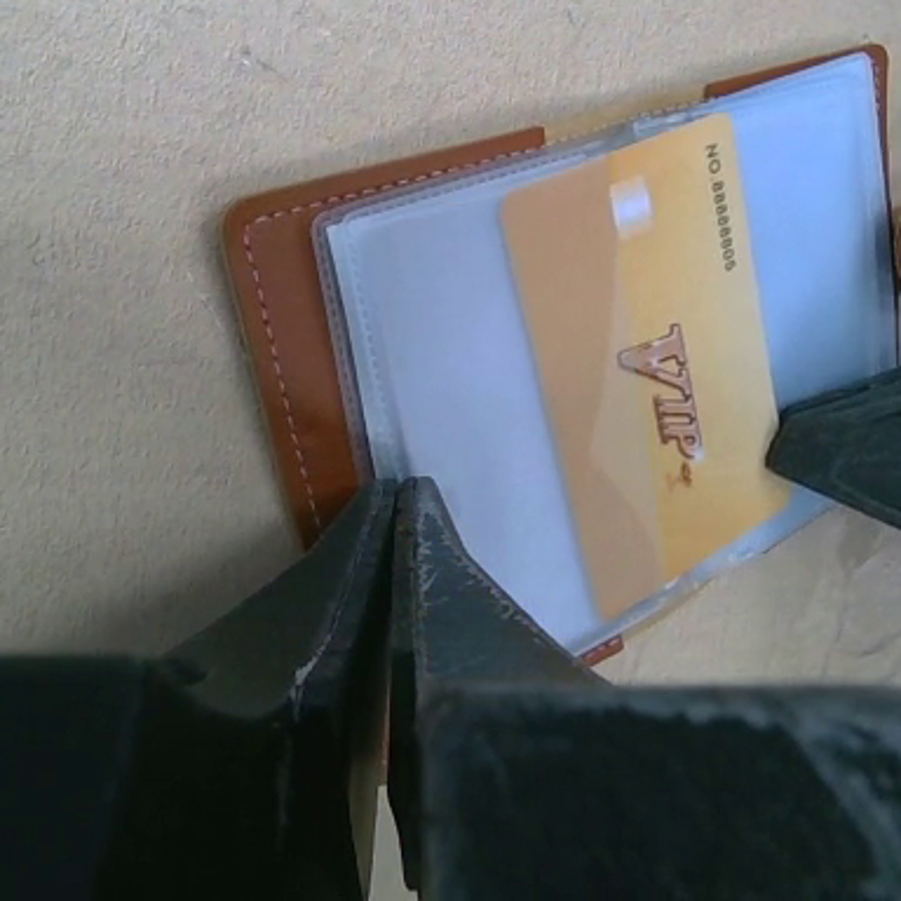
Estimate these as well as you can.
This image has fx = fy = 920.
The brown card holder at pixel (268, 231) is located 1.9 inches from the end effector's fingertips.
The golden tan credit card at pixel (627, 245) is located 2.5 inches from the end effector's fingertips.
